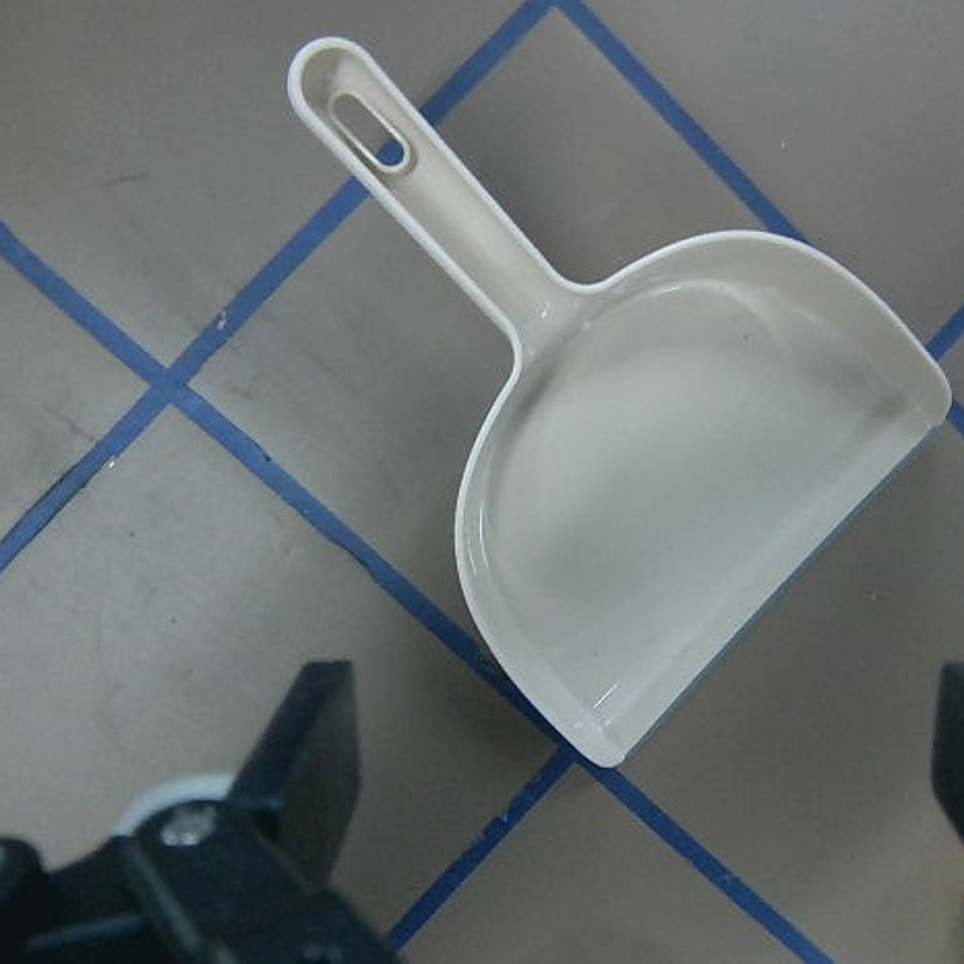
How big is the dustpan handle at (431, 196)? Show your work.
Real size ≈ 16.2 cm
Edges: (302, 49), (550, 332)
Size in pixels = √((550 − 302)² + (332 − 49)²) = 376 px
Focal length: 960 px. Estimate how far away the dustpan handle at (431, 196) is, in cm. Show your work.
Depth = focal length × real size / size in pixels = 960 × 16.2 / 376 = 41.4 cm
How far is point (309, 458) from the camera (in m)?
0.420
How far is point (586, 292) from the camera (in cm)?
43.1
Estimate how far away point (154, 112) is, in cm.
40.9
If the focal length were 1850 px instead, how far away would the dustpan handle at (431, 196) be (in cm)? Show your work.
Depth = focal length × real size / size in pixels = 1850 × 16.2 / 376 = 79.7 cm
